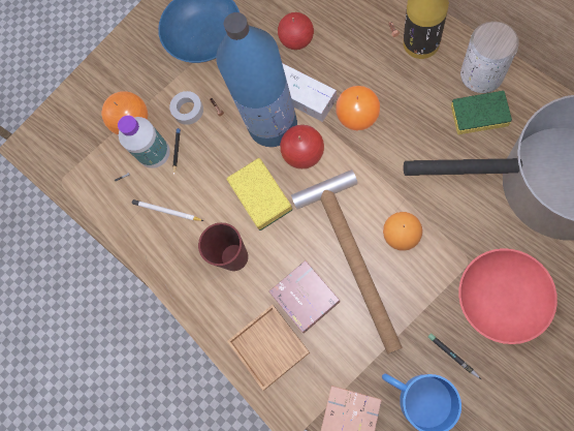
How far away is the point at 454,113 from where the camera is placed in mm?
990

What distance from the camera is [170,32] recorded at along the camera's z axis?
1100mm

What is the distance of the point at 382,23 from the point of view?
1.070 metres

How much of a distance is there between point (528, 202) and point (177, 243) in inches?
22.24

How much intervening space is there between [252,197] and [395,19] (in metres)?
0.425

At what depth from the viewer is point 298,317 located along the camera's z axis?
36.34 inches

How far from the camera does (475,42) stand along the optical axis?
3.010ft

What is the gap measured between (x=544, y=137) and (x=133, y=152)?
2.231ft

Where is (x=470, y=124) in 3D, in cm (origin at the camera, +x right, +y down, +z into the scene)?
(30.4, -15.1, 97.3)

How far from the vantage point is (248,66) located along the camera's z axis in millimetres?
789

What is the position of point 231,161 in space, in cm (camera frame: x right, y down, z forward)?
(-9.6, -9.4, 103.3)

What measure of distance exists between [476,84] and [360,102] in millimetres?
202

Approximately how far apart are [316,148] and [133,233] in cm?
34.6

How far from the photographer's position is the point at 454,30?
1048mm

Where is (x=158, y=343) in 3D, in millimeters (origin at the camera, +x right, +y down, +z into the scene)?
(-407, 406, 1893)

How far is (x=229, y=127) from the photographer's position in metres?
1.051

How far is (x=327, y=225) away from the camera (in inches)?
38.64

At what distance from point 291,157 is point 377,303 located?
0.269 m
